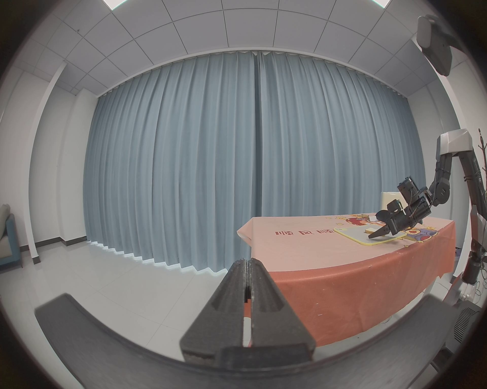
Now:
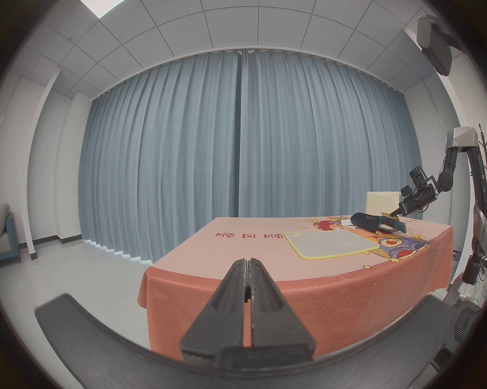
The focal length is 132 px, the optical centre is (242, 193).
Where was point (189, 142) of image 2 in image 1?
[208, 142]
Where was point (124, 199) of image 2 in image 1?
[136, 199]
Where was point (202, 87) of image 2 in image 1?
[220, 87]
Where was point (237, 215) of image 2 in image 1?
[260, 215]
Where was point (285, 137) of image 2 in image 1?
[303, 139]
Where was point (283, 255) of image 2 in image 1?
[348, 244]
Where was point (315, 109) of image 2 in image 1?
[330, 113]
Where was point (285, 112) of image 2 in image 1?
[303, 115]
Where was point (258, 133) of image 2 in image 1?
[278, 134]
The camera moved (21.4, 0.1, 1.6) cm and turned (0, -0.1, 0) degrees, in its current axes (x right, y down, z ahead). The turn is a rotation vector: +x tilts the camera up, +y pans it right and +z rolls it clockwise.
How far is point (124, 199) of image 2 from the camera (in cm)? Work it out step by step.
Same point in image 1: (136, 199)
Lens distortion: too large to triangulate
Depth ~ 132.1 cm
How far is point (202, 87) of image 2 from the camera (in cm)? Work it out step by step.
Same point in image 1: (220, 87)
Lens distortion: too large to triangulate
Depth ~ 125.6 cm
